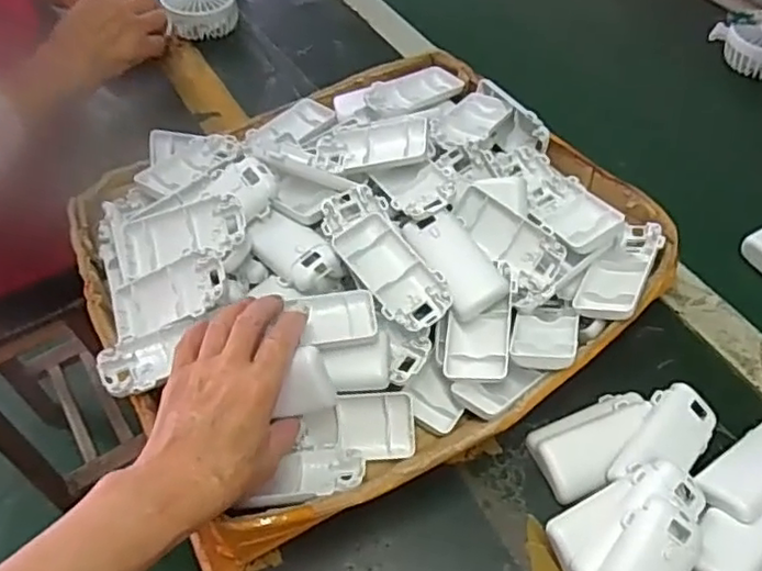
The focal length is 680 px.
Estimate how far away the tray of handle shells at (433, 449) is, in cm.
54.1
